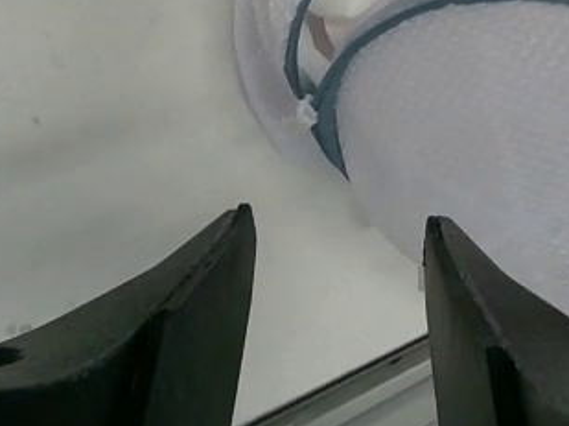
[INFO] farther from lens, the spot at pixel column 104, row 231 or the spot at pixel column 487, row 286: the spot at pixel column 104, row 231
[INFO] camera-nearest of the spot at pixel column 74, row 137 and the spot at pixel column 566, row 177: the spot at pixel column 566, row 177
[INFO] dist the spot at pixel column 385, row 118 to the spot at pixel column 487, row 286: 13.6 cm
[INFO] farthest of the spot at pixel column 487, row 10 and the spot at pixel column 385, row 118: the spot at pixel column 385, row 118
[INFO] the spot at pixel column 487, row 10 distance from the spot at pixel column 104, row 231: 19.4 cm
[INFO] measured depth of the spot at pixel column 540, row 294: 23.8 cm
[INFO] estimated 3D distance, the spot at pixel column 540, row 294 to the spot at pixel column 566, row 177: 4.9 cm
